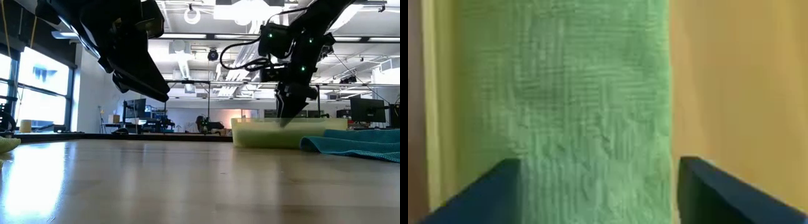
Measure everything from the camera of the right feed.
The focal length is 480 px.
1. Estimate how far from the lens point (515, 170) is.
It's 9.4 cm away.
2. is the yellow basket at (786, 51) closer than 8 cm to the camera
no
3. From where this photo was taken, how far away is point (672, 212)?
Close to 12.6 cm.
